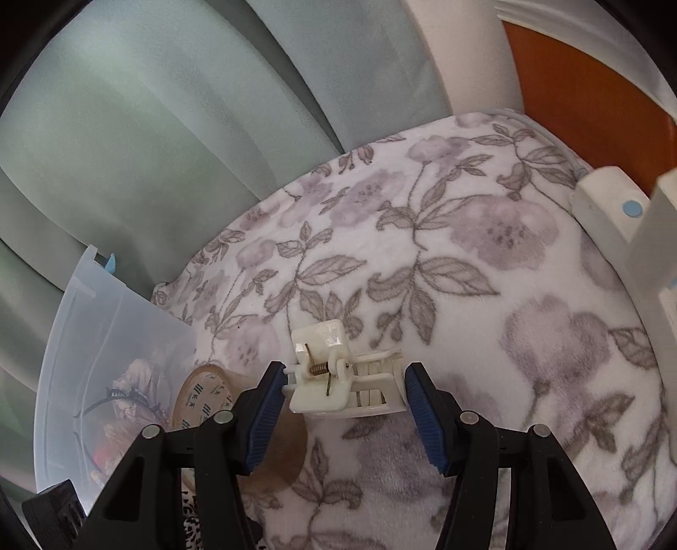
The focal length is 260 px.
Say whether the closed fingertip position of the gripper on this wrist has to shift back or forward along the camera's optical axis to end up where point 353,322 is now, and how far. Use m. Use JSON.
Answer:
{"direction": "forward", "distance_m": 0.036}

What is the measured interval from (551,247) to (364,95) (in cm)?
20.7

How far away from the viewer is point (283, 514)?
4.82 inches

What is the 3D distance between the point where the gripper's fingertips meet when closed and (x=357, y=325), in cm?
3.9

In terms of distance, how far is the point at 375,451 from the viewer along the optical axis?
12.0 centimetres

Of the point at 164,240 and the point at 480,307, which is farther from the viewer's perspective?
the point at 164,240

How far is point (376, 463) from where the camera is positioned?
0.379 ft

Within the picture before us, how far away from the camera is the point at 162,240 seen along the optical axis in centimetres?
30.2

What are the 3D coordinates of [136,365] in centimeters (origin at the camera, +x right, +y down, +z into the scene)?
(-19.9, 6.5, 18.5)

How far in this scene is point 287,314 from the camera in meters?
0.200

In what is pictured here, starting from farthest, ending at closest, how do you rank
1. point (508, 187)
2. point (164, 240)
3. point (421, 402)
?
point (164, 240) → point (508, 187) → point (421, 402)

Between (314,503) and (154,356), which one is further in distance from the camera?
(154,356)

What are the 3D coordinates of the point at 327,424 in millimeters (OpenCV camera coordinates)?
(-9, 75, 141)

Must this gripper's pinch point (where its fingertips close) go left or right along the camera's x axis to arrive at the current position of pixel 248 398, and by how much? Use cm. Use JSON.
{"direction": "left", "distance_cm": 3.6}

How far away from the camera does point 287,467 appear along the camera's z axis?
0.419ft

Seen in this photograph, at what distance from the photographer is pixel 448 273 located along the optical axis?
0.475 ft

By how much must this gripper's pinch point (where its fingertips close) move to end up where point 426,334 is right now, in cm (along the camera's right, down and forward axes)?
(4.4, -1.7, 0.7)

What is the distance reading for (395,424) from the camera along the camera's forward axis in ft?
0.398

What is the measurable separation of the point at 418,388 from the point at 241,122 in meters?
0.255

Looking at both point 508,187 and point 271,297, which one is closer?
point 508,187

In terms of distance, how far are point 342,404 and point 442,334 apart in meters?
0.073

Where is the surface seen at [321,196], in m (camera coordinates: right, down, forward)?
(-0.022, -0.105, 0.252)

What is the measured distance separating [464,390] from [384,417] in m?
0.044

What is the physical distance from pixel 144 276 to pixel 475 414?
0.487 metres

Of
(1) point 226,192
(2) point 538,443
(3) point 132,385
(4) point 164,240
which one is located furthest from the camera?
(4) point 164,240

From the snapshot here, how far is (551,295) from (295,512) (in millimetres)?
196

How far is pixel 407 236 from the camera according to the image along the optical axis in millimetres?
173
